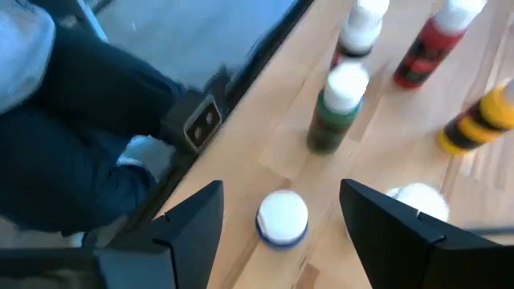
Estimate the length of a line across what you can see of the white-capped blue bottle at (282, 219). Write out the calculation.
True size ≈ 2.9 cm
Opposite edges: (255, 219), (307, 219)
Size in the image = 307 - 255 = 52 px
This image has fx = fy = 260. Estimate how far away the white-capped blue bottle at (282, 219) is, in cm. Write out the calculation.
Distance from the camera = focal length · true size / size in the image = 260 · 2.9 / 52 = 14.5 cm
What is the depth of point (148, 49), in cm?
141.3
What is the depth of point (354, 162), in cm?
25.6
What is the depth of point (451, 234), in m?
0.060
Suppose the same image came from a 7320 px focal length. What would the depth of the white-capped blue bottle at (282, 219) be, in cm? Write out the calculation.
Distance from the camera = focal length · true size / size in the image = 7320 · 2.9 / 52 = 408.2 cm
